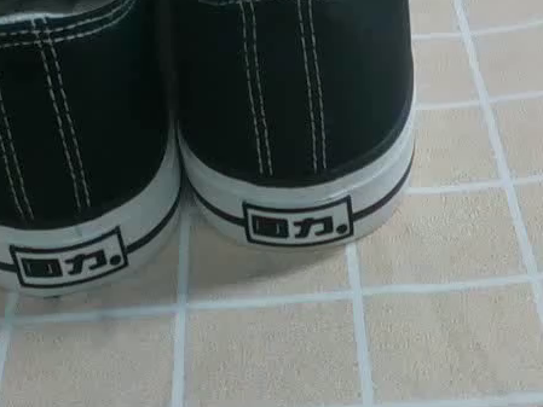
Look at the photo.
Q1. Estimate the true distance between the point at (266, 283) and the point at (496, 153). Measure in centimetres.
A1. 8.5

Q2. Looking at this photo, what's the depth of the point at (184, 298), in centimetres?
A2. 30.2

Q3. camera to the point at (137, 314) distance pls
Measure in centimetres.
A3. 30.0

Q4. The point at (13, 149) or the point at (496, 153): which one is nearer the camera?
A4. point at (13, 149)

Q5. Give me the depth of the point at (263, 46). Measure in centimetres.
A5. 26.8

